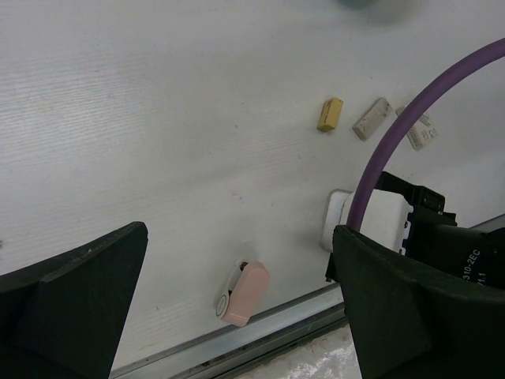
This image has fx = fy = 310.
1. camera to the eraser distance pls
0.280 meters
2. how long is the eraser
0.062 meters
